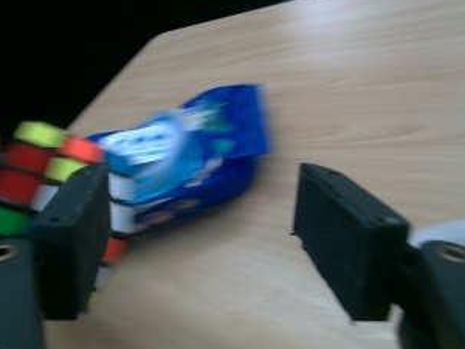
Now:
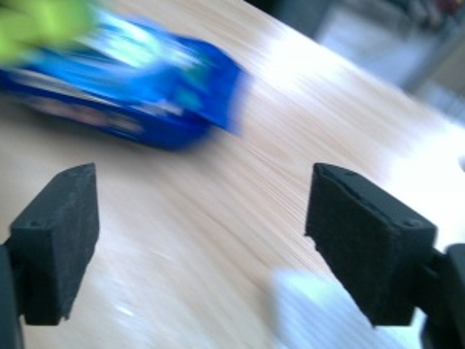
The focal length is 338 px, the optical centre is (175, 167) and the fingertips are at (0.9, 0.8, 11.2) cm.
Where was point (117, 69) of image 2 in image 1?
[156, 167]
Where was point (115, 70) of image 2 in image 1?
[156, 169]
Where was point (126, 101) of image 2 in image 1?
[179, 186]
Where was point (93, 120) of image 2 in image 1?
[165, 217]
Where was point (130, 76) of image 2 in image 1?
[169, 165]
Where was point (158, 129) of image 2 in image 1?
[211, 192]
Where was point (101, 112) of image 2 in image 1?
[164, 210]
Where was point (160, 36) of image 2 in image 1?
[172, 116]
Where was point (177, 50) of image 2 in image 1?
[191, 114]
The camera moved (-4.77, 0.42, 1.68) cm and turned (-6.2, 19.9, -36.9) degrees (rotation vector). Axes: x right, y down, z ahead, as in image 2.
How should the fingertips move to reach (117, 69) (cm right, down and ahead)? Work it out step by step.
Same point in image 1: (156, 167)
Lens distortion: small
With the camera's turn undone = (156, 167) rotated by (6.2, -19.9, 36.9) degrees = (55, 79)
Parallax in x = 55 - 117 = -62 px
Pixels from centre = 55 - 175 = -120 px
Depth = (focal length × move right - pixels from centre × move ahead) / parallax = (338 × (-4.77) - (-120) × 1.68) / (-62) = (-1612.26 - (-201.6)) / (-62) = -1410.66 / (-62) = 22.8 cm
Right of the camera = (x - centre x) × depth / focal length = (117 - 175) × 22.8 / 338 = -3.9 cm
Down from the camera = (y - centre y) × depth / focal length = (69 - 167) × 22.8 / 338 = -6.6 cm
Offset = (right, down, depth) - fingertips = (-3.9, -6.6, 22.8) - (0.9, 0.8, 11.2) = (-4.8, -7.4, 11.6) cm
Between the fingers? no
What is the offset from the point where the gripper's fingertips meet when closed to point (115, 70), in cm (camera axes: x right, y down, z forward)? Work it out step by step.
Same point in image 1: (156, 169)
Lens distortion: small
With the camera's turn undone = (156, 169) rotated by (6.2, -19.9, 36.9) degrees = (54, 81)
Parallax in x = 54 - 115 = -61 px
Pixels from centre = 54 - 175 = -121 px
Depth = (focal length × move right - pixels from centre × move ahead) / parallax = (338 × (-4.77) - (-121) × 1.68) / (-61) = (-1612.26 - (-203.28)) / (-61) = -1408.98 / (-61) = 23.1 cm
Right of the camera = (x - centre x) × depth / focal length = (115 - 175) × 23.1 / 338 = -4.1 cm
Down from the camera = (y - centre y) × depth / focal length = (70 - 167) × 23.1 / 338 = -6.6 cm
Offset = (right, down, depth) - fingertips = (-4.1, -6.6, 23.1) - (0.9, 0.8, 11.2) = (-5.0, -7.4, 11.9) cm
Between the fingers? no
